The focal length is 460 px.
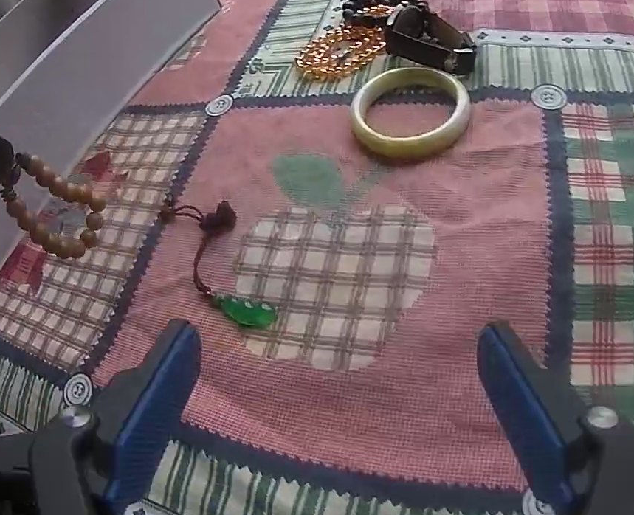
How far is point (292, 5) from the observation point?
39.7cm

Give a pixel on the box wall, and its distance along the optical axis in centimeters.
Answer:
(49, 104), 31.9 centimeters

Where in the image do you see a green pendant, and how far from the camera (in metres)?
[249,312], 0.242 metres

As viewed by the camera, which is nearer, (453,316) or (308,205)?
(453,316)

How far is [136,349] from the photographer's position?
249mm

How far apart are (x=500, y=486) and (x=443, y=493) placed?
0.079 ft

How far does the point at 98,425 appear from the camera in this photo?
0.251ft

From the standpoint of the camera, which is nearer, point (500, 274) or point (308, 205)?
point (500, 274)

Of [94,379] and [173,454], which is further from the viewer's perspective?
[94,379]

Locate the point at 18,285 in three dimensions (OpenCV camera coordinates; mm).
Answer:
(-238, 29, 307)

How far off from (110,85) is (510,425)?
0.410 m

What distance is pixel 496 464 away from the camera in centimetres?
16.8

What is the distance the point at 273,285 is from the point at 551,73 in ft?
0.749

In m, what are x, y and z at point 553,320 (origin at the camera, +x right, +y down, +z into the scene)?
(0.109, 0.032, 0.190)

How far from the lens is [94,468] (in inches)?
2.79

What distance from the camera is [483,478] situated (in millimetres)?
166

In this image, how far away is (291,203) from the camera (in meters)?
0.271

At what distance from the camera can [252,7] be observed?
1.359 feet

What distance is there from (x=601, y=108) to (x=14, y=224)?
17.99 inches

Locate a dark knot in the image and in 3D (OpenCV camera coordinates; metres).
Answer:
[219, 218], at (-0.061, -0.024, 0.281)
